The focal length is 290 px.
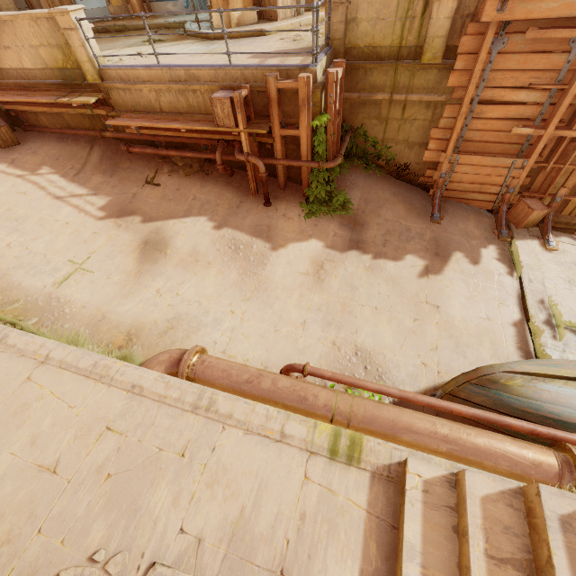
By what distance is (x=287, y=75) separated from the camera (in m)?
6.56

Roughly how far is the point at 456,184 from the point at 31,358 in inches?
420

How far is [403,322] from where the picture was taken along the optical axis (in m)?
6.39

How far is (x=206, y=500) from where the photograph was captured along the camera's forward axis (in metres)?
3.08

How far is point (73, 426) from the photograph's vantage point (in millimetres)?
3680

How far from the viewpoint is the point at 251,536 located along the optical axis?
9.39 ft

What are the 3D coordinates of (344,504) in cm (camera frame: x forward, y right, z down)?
(297, 58, 224)

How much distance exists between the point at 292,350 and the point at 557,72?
27.9ft

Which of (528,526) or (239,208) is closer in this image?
(528,526)

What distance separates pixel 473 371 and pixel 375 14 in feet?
26.6

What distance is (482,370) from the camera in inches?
185

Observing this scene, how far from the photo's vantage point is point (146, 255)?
288 inches

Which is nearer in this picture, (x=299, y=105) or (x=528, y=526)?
(x=528, y=526)

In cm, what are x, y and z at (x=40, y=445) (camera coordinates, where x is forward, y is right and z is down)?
(356, -307, 194)

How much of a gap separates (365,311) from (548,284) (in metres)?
4.78

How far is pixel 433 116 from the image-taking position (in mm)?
7828

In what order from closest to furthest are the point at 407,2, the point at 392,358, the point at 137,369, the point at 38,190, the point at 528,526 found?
the point at 528,526 → the point at 137,369 → the point at 392,358 → the point at 407,2 → the point at 38,190

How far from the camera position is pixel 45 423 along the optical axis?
12.2ft

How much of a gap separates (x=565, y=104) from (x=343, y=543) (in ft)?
31.2

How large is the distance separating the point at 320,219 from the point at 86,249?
6172mm

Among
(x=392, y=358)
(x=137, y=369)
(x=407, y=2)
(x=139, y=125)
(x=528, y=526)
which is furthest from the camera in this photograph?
(x=139, y=125)

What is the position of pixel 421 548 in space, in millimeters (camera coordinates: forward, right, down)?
(2562, 1189, 2318)

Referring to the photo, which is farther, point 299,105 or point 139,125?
point 139,125
